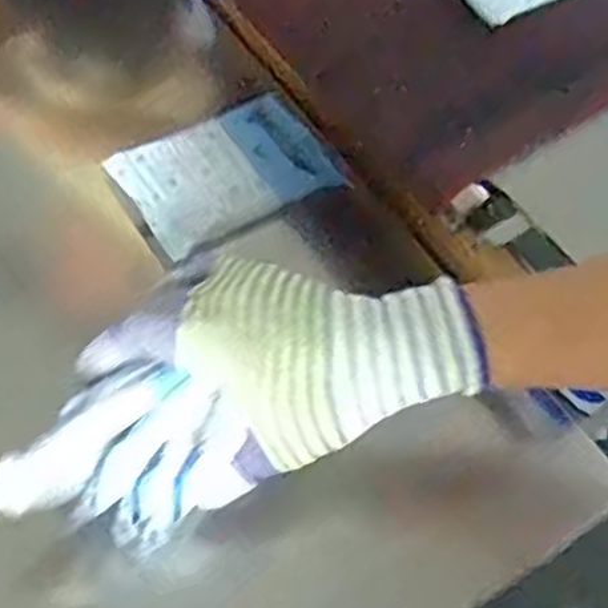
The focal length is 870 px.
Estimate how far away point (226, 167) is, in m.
0.548
